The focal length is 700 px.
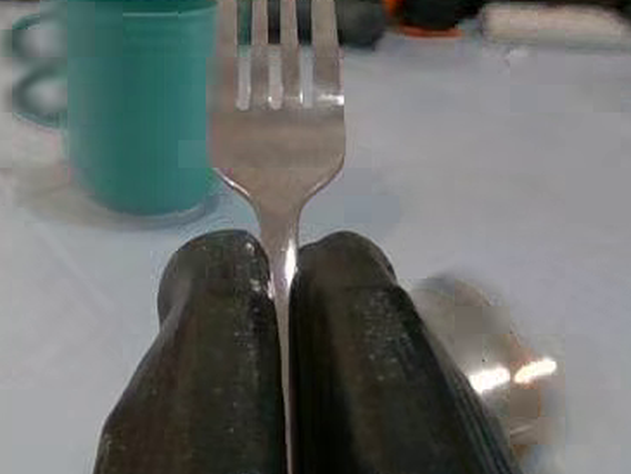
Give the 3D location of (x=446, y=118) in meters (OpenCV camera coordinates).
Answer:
(0.080, -0.074, 0.449)

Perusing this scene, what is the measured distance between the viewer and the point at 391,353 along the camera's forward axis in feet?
0.222

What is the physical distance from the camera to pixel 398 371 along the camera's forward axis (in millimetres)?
66

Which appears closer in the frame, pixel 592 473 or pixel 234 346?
pixel 234 346

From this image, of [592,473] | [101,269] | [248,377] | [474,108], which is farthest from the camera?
[474,108]

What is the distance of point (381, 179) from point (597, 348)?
0.143 m

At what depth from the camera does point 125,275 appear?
25.9cm

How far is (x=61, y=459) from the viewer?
0.591 ft

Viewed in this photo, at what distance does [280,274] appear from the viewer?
4.04 inches

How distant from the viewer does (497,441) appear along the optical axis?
2.52 inches

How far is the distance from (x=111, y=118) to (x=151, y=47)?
0.034 metres

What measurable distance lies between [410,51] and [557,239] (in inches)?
12.39

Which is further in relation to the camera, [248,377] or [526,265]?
[526,265]

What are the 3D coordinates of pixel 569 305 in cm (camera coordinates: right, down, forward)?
(9.2, 2.5, 26.9)

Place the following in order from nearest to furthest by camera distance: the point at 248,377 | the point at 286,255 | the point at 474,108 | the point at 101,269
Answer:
the point at 248,377
the point at 286,255
the point at 101,269
the point at 474,108

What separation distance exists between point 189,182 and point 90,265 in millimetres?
56

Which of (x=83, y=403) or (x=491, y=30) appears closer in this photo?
(x=83, y=403)

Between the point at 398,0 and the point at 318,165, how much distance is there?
1.826 feet

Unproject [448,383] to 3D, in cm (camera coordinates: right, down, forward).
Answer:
(1.2, 1.3, 6.6)

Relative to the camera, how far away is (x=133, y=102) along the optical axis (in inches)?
10.40

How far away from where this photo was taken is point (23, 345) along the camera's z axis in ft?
0.717

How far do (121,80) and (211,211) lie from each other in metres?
0.075

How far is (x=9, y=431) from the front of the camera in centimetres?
18.7
